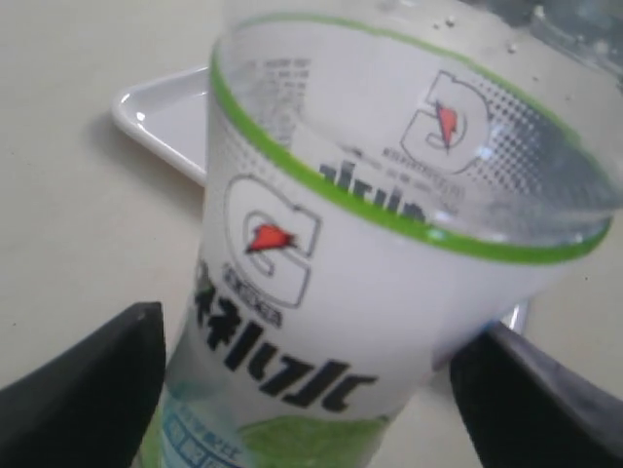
Q: What distance is there between point (54, 426) and point (131, 387)?
a. 2.9 centimetres
b. 1.7 centimetres
A: a
Q: Depth to point (29, 199), please.
a. 14.2 centimetres
b. 22.3 centimetres
A: b
Q: Between point (54, 426) and point (18, 174), which is at greater depth?
a. point (18, 174)
b. point (54, 426)
A: a
Q: How much distance separates the camera from point (140, 322)?
a. 10.3 centimetres
b. 5.1 centimetres
c. 2.6 centimetres
A: a
Q: Which of point (131, 387) or point (170, 75) is the shorter distance from the camera?
a. point (170, 75)
b. point (131, 387)
A: b
Q: What's the z-distance of point (538, 322) from the camera?
a. 46.6 centimetres
b. 26.6 centimetres
A: b
Q: How far off is point (538, 322) from point (170, 75)?
a. 27.1 centimetres
b. 12.9 centimetres
A: a
Q: What is the true 3D distance from point (29, 199) to point (18, 174)?
A: 1.9 centimetres
